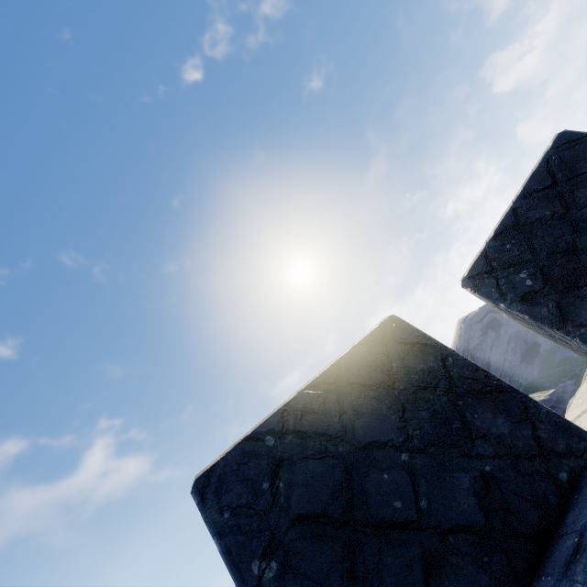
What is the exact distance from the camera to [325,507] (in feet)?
3.54

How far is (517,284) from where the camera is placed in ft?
7.23

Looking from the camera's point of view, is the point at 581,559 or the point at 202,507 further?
the point at 202,507

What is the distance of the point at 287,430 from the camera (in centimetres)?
130

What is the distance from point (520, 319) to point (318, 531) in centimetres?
240

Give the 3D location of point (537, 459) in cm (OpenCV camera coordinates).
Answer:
(93, 64, 112)

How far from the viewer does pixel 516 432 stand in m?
1.20

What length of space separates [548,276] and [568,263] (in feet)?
0.44

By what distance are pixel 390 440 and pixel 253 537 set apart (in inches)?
24.7

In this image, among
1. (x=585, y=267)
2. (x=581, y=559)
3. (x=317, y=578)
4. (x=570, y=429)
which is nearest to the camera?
(x=581, y=559)

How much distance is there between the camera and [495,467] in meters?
1.12

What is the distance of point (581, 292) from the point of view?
1.99 metres

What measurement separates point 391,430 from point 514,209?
208 cm

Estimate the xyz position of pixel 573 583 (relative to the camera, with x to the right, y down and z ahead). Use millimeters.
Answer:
(690, 715, 723)

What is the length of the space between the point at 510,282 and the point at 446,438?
1597 mm

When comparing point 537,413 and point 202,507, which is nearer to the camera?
point 202,507

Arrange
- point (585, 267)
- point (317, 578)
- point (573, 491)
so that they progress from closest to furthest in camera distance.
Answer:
point (317, 578)
point (573, 491)
point (585, 267)

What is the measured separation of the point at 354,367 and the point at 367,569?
0.75 metres

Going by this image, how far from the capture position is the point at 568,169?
7.01 feet

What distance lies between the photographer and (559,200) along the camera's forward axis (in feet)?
7.01

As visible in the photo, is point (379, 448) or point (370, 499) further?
point (379, 448)

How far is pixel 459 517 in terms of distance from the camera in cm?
102

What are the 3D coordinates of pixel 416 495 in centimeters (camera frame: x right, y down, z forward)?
(45, 74, 108)
